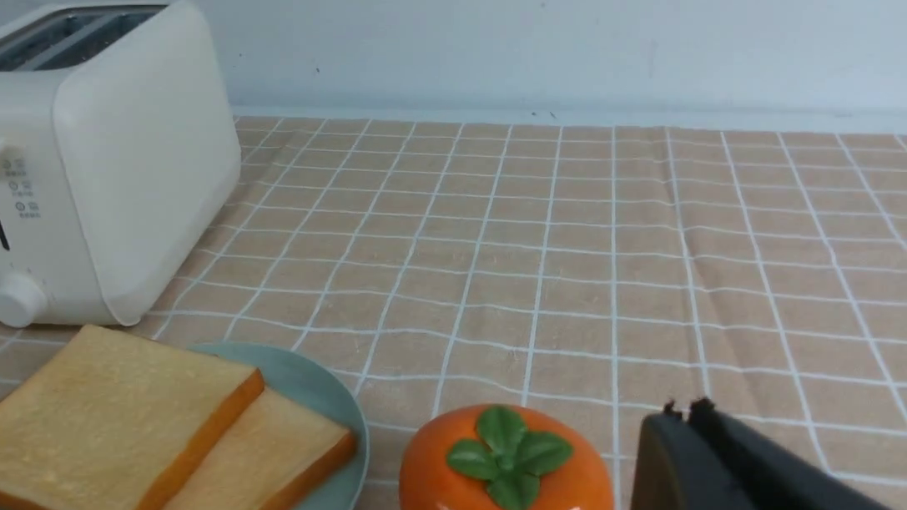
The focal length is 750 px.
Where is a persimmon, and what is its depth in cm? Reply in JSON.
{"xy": [504, 479], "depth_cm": 30.4}
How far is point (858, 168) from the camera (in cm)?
61.1
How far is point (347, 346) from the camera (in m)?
0.47
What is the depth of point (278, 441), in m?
0.38
